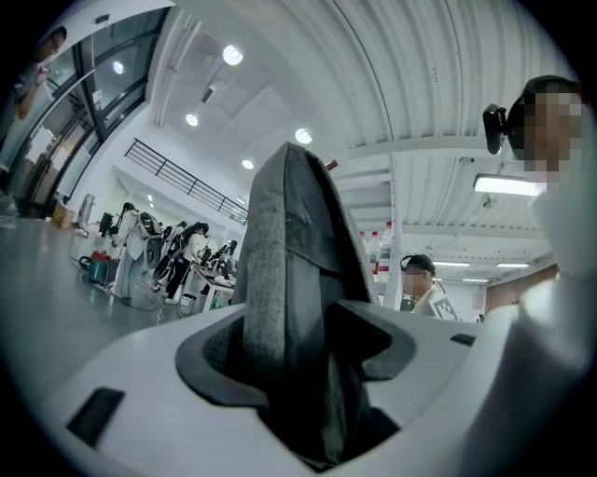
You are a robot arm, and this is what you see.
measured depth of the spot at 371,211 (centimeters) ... 73.7
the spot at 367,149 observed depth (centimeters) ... 126.8
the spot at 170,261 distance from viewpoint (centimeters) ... 165.5
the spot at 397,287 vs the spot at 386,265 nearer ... spot at 397,287
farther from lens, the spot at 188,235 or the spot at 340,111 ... spot at 188,235
